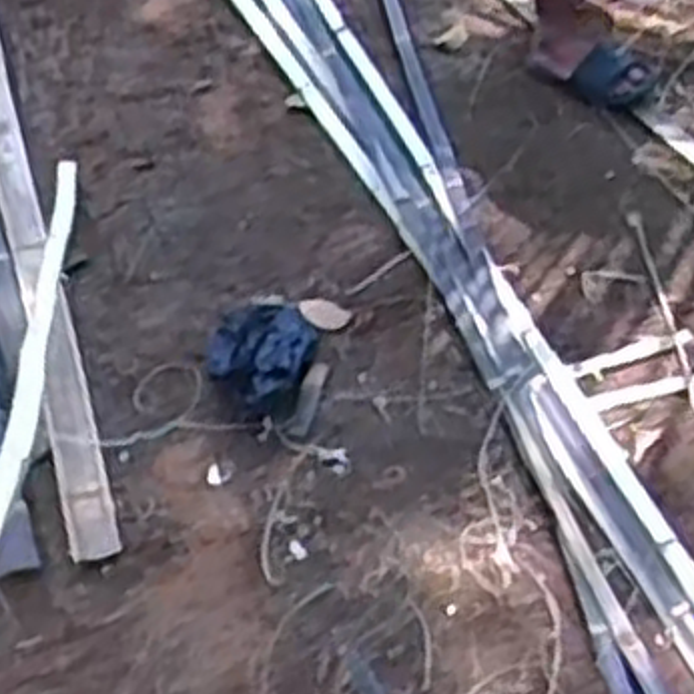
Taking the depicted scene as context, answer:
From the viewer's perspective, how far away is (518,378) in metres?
1.960

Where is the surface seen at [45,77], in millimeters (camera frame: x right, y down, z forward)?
(-573, -515, 2617)

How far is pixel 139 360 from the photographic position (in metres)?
2.117

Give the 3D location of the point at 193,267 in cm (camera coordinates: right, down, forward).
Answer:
(-25.3, -13.2, 225.9)

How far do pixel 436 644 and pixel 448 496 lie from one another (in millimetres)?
233

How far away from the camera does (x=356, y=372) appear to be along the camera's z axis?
2043mm

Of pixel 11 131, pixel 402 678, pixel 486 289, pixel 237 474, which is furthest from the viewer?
pixel 11 131

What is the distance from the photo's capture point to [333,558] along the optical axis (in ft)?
5.995

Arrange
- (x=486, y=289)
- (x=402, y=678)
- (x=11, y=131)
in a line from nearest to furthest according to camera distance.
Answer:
(x=402, y=678) < (x=486, y=289) < (x=11, y=131)

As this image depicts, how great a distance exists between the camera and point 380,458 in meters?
1.954

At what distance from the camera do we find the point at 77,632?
1.796m

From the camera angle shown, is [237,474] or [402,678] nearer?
[402,678]

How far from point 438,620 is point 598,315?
59.1 cm

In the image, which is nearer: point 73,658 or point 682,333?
point 73,658

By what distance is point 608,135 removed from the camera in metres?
2.348

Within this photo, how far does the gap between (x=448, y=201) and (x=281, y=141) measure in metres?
0.350

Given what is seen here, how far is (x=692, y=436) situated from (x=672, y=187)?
1.796 feet

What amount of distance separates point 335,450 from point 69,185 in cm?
74.1

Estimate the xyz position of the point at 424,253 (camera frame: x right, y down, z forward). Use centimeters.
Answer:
(12.6, -15.1, 217.1)

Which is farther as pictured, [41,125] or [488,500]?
[41,125]

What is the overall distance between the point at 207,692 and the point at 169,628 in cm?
10.7

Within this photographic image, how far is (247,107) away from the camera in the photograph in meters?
2.553

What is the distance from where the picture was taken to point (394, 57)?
2.605 m
